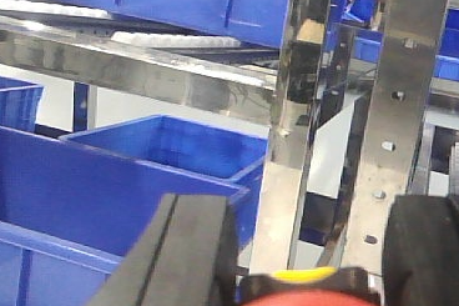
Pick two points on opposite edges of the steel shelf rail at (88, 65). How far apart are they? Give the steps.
Actual span ≈ 4.5 cm
Opposite edges: (85, 83), (95, 38)
Span in the image = √((95 - 85)² + (83 - 38)²) = 46 px
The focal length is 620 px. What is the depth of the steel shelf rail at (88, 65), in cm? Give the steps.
Depth = focal length × actual span / span in the image = 620 × 4.5 / 46 = 60.7 cm
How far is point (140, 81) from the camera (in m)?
0.585
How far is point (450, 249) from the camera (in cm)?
10.7
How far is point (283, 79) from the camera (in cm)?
55.0
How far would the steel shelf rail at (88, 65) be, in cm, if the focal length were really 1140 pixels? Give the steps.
Depth = focal length × actual span / span in the image = 1140 × 4.5 / 46 = 111.5 cm
